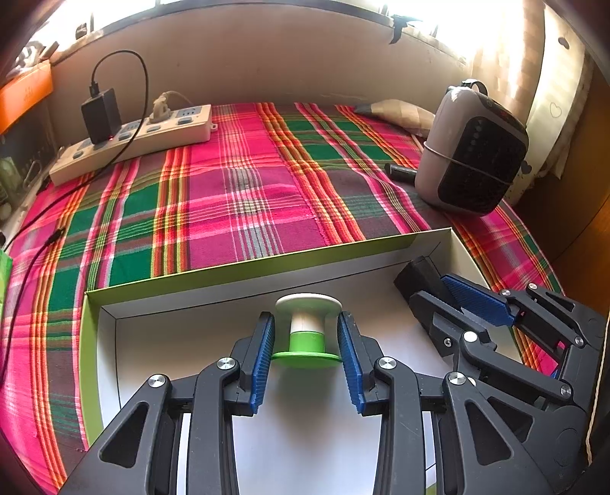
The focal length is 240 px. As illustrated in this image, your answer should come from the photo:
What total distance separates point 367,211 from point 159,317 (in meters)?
0.178

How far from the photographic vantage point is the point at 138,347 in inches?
4.14

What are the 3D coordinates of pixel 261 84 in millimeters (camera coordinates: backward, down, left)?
(-328, -309, 77)

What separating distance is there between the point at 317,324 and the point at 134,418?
0.088 m

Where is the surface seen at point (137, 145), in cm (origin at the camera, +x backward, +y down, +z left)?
(-20.1, -13.4, 19.8)

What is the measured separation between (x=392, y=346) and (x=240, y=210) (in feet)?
0.477

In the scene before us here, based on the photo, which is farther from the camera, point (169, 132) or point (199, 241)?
point (169, 132)

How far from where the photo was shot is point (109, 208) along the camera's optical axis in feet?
0.528

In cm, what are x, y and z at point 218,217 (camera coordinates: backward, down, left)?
(-16.9, -3.1, 6.6)

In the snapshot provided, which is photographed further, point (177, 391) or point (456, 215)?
point (456, 215)

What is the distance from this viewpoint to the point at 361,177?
0.222m

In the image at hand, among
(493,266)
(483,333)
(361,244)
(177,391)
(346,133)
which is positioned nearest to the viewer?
(177,391)

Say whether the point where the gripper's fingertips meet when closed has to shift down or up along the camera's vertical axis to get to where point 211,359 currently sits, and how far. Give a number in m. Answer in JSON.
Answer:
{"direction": "down", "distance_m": 0.019}

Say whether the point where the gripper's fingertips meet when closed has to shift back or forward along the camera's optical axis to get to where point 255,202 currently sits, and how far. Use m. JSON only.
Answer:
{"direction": "forward", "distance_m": 0.052}

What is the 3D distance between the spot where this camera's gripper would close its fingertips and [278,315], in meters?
0.015

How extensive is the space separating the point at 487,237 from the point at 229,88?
45.1 centimetres

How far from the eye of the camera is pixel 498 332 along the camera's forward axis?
0.111 meters

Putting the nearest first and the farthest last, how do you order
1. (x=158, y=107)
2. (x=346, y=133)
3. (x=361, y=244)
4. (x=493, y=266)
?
(x=361, y=244), (x=493, y=266), (x=158, y=107), (x=346, y=133)

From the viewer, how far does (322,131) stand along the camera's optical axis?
284 mm

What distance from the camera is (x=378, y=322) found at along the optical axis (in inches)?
5.40

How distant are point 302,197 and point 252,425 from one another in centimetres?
17.0

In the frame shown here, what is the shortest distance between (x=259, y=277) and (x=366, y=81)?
1.502ft

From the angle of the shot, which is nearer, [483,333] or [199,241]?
[483,333]

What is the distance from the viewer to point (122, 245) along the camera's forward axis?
142 millimetres

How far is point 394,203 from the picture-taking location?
212 millimetres

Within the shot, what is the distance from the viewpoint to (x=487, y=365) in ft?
0.229

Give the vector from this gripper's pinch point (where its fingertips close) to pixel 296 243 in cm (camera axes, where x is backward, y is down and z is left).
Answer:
(-3.5, -4.5, 0.6)
